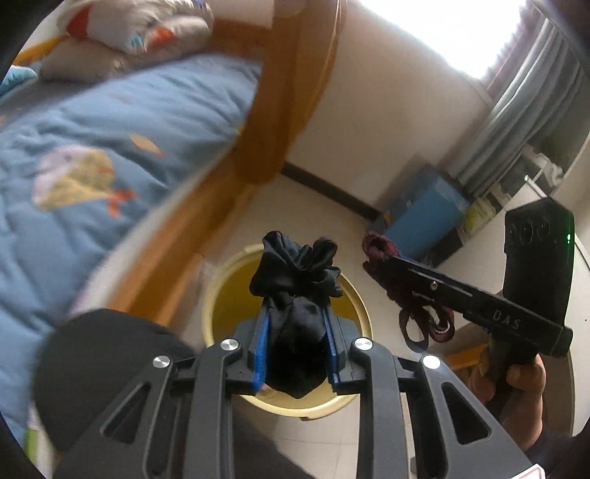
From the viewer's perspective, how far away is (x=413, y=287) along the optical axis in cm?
14.2

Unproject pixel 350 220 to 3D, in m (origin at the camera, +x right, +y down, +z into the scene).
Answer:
(0.259, -0.125, 1.072)

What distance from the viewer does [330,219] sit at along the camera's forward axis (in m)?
1.011

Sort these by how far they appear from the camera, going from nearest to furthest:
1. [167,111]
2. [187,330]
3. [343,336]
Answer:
[343,336] < [167,111] < [187,330]

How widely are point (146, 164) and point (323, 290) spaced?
242 mm

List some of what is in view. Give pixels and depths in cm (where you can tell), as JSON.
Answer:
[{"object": "wooden bunk bed", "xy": [280, 110], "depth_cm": 34.2}, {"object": "blue box", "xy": [424, 214], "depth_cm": 81.2}, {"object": "crumpled black cloth", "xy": [295, 272], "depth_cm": 11.2}, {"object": "maroon band", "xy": [412, 313]}, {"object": "grey curtain", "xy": [524, 121]}, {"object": "blue quilt", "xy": [111, 139]}]

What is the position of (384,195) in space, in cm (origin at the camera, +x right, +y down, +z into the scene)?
(43.6, -25.1, 105.0)

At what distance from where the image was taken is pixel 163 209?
0.233m

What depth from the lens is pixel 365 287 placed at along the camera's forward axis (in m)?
0.852

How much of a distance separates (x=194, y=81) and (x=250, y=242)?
52.3 centimetres

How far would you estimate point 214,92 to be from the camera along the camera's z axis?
349 mm

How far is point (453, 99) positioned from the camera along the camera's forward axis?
0.642 meters

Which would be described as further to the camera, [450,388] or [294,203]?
[294,203]

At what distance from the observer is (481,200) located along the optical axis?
0.752 metres

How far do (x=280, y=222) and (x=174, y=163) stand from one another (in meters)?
0.634

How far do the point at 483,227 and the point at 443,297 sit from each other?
91.8 centimetres

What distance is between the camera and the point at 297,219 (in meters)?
0.917

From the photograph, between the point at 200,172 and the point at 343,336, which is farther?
the point at 200,172
